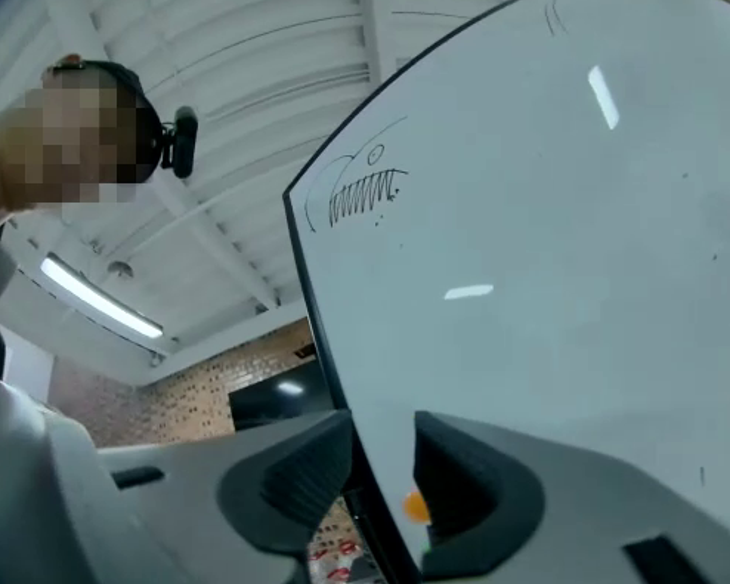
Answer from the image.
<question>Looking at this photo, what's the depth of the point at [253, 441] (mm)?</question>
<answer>67 millimeters</answer>
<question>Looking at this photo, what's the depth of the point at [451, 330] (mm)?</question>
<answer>172 millimeters</answer>
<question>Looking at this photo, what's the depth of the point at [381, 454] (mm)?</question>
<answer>181 millimeters</answer>
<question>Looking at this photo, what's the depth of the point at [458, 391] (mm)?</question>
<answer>155 millimeters</answer>
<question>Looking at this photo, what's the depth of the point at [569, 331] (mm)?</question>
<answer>115 millimeters</answer>
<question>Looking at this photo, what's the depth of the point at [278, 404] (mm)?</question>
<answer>1067 millimeters</answer>
